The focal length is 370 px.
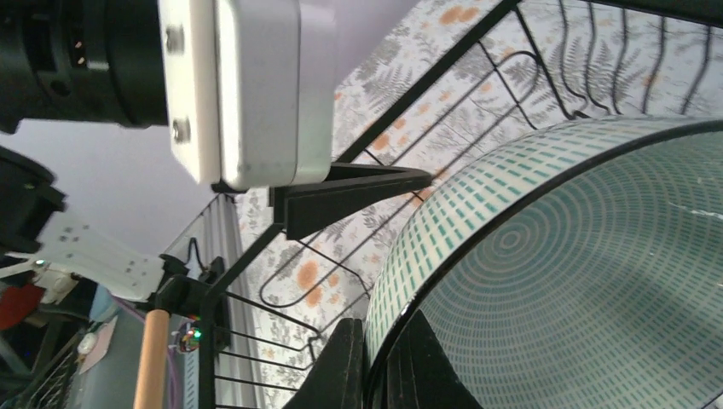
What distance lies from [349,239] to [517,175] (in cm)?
45.2

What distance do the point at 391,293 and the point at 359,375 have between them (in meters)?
0.018

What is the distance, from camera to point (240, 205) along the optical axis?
2.573ft

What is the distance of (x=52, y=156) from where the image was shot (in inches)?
27.59

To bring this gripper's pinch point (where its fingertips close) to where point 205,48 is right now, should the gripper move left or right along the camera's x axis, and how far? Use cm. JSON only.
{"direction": "left", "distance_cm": 3.2}

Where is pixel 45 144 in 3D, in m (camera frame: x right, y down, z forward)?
(-0.598, -0.119, 0.682)

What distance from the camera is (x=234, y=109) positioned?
0.072 m

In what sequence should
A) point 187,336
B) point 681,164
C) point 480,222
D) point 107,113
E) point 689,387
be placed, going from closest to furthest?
point 480,222, point 681,164, point 689,387, point 107,113, point 187,336

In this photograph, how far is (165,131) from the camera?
74.8 centimetres

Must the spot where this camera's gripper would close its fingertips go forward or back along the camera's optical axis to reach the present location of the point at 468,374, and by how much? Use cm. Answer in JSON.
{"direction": "forward", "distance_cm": 2.7}

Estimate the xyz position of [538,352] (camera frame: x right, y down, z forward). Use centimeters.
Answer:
(6.3, 5.2, 13.1)

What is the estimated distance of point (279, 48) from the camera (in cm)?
7.2

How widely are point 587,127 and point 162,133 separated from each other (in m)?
0.827

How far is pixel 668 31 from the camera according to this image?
0.360m

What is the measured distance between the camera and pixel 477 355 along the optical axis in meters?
0.128

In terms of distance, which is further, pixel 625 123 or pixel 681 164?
pixel 681 164

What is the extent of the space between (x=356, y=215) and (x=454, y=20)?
365mm

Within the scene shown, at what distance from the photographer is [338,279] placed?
19.27 inches

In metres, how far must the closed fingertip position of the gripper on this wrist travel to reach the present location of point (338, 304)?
0.386

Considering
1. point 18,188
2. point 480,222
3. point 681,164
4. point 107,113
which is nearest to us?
point 480,222

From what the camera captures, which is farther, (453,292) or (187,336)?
(187,336)

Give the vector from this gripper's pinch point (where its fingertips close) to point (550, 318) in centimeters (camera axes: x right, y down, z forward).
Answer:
(6.7, 0.6, 3.8)

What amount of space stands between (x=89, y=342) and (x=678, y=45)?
1.273m

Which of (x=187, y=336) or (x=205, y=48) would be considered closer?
(x=205, y=48)

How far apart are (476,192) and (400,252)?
0.022 metres

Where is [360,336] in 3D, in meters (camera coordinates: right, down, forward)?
(-0.001, 0.027, 0.076)

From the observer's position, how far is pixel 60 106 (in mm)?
136
